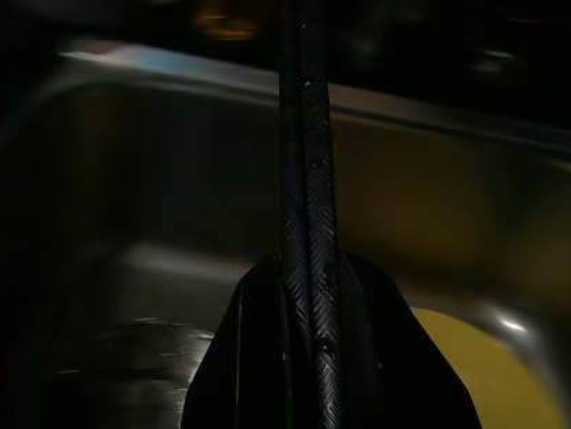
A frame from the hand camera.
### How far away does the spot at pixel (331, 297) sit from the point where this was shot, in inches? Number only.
3.4

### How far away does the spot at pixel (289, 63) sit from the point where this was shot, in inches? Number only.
4.6

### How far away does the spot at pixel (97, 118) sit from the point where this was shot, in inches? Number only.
16.0

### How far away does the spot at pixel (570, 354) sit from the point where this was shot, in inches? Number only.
19.2

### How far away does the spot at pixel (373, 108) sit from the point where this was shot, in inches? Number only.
17.2

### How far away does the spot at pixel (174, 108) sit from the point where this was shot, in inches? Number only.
16.6

